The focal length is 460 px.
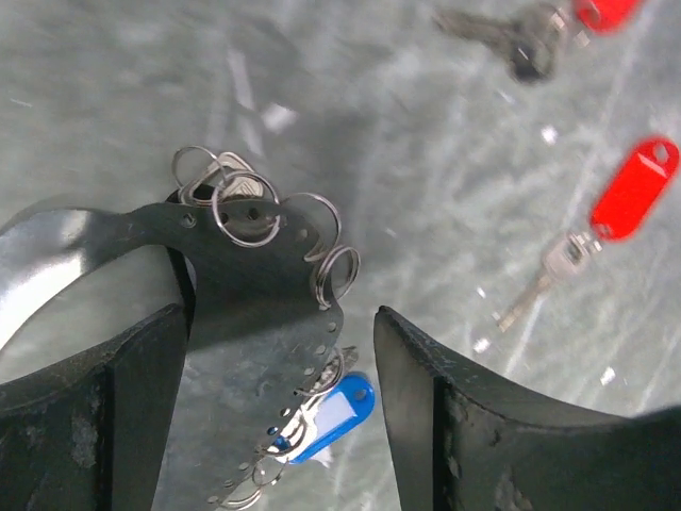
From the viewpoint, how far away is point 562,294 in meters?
0.229

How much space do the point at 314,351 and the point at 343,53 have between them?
0.321 ft

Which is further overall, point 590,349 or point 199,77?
point 590,349

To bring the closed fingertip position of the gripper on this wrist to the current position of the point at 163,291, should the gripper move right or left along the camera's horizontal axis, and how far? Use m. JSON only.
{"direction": "left", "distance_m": 0.036}

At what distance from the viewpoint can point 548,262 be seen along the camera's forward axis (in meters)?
0.216

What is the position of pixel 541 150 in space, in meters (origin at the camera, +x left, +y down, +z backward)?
(-0.079, -0.041, -0.189)

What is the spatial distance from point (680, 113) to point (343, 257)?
16.9 centimetres

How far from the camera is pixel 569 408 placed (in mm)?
73

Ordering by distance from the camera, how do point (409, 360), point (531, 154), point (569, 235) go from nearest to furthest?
point (409, 360) → point (531, 154) → point (569, 235)

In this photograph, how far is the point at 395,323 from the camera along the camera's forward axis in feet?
0.405

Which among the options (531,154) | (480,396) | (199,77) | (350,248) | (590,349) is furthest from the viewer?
(590,349)

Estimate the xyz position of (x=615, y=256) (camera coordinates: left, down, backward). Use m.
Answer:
(-0.133, 0.000, -0.235)

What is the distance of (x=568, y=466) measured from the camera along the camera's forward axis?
5.1 centimetres

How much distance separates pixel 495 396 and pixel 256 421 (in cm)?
10.6

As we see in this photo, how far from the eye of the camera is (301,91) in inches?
5.46

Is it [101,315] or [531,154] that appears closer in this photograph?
[101,315]

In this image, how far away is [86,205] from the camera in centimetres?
12.3

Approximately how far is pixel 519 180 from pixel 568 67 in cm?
4.4

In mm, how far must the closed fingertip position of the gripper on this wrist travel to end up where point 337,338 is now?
40

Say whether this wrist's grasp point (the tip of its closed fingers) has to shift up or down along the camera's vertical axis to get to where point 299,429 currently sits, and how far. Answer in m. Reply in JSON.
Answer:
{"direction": "down", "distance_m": 0.050}

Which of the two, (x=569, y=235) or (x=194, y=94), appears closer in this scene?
(x=194, y=94)

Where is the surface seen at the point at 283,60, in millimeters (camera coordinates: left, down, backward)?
(17, -57, -133)

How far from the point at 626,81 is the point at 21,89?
0.215 meters

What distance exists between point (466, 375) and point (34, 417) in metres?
0.074

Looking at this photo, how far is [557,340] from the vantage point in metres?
0.241

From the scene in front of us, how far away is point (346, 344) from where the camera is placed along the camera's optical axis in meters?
0.183

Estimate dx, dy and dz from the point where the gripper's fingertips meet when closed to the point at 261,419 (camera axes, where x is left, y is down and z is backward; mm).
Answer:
(8, 41, -15)
